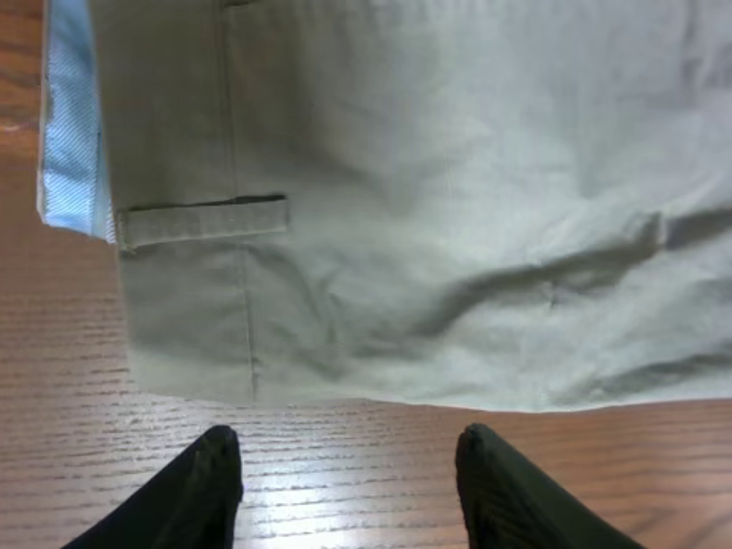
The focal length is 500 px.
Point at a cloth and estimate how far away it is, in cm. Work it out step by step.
Position in the image: (73, 185)
Edges: (42, 125), (98, 119)
Size in the image = √((98 − 42)² + (125 − 119)²) = 56 px
Actual size ≈ 1.8 cm
Depth = focal length × actual size / size in the image = 500 × 1.8 / 56 = 16.1 cm
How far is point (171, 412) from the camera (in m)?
0.19
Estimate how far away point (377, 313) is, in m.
0.21
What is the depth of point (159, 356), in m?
0.19
